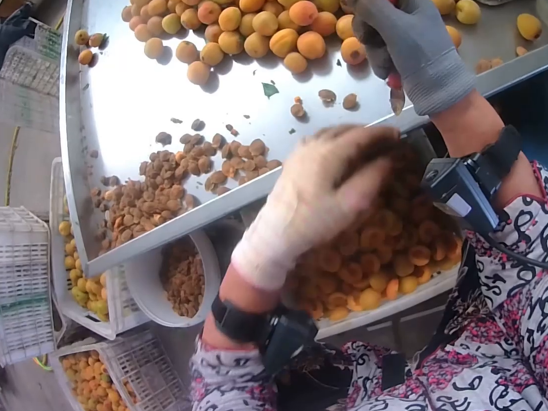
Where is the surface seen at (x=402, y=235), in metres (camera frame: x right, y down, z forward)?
(0.210, 0.052, 0.469)

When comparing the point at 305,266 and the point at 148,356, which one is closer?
the point at 305,266

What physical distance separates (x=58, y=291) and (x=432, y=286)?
1069 millimetres

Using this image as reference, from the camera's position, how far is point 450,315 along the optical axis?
329 mm

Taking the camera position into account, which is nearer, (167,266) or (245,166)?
(245,166)

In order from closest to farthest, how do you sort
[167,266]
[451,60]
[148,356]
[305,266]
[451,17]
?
[451,60]
[451,17]
[305,266]
[167,266]
[148,356]

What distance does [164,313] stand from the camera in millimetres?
701

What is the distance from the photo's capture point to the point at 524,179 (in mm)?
180

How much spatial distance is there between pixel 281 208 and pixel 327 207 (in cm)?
3.6

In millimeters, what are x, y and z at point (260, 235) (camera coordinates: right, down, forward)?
(-11, 24, 246)

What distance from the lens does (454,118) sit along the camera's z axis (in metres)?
0.20

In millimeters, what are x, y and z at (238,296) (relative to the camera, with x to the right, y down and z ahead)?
(-32, 80, 259)

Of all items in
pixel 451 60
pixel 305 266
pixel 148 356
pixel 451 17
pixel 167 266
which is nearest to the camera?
pixel 451 60

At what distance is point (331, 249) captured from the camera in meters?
0.49

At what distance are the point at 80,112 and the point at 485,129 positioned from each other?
73.7cm

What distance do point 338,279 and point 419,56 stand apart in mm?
427

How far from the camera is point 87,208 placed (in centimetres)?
54.2

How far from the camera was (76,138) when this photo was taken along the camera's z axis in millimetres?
556

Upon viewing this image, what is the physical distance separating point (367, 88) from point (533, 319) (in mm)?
346

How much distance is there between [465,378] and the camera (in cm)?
21.9

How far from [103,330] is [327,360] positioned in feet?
2.21

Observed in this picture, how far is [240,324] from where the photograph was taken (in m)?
0.27

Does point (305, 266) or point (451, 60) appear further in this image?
point (305, 266)
